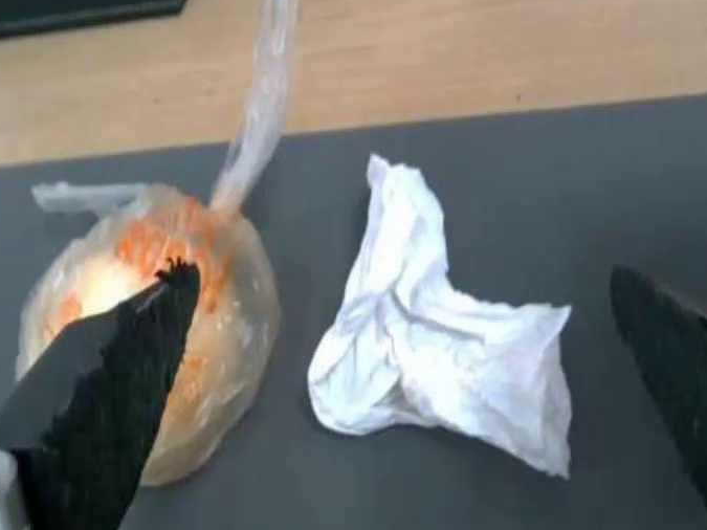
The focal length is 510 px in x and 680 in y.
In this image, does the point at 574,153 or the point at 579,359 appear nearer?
the point at 579,359

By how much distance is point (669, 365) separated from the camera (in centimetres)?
10.3

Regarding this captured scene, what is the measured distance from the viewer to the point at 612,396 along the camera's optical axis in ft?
0.606

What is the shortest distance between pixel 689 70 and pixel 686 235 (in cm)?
12.6

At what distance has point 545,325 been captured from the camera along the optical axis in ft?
0.576

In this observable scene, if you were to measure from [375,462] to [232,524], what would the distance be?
2.12 inches

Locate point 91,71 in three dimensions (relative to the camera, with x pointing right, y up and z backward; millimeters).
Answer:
(-195, 108, -388)

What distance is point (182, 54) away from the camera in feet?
1.260

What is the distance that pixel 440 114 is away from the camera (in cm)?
30.1

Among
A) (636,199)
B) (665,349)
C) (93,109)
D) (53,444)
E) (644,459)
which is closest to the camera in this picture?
(53,444)

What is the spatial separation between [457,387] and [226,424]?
0.086 metres

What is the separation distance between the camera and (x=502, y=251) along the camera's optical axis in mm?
232

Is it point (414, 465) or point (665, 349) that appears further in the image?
point (414, 465)

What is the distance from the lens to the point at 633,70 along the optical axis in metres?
0.305

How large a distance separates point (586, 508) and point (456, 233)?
0.358 feet

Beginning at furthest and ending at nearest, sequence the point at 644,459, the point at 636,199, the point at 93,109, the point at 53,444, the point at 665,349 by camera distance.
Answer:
the point at 93,109, the point at 636,199, the point at 644,459, the point at 665,349, the point at 53,444

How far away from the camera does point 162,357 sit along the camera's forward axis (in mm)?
114

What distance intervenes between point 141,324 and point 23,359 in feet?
0.353

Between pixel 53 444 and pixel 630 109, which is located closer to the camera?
pixel 53 444

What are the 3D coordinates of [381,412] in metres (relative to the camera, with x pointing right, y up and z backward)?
(0.011, -0.041, -0.188)

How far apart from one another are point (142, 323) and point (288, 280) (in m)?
0.135

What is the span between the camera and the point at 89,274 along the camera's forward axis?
176 millimetres

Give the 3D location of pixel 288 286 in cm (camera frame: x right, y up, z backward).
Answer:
(-3.0, -0.7, -23.9)
